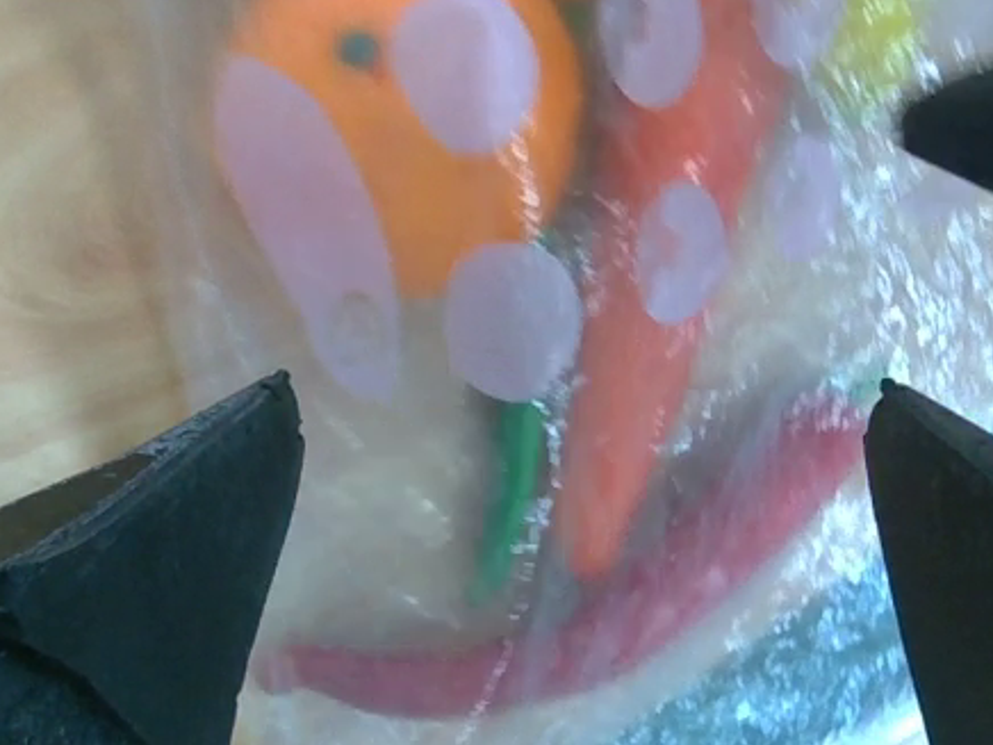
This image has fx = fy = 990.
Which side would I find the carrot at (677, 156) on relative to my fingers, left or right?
right

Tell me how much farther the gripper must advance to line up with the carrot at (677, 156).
around 5.2 cm

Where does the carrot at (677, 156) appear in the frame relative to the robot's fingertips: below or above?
above

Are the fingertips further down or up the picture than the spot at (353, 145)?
down

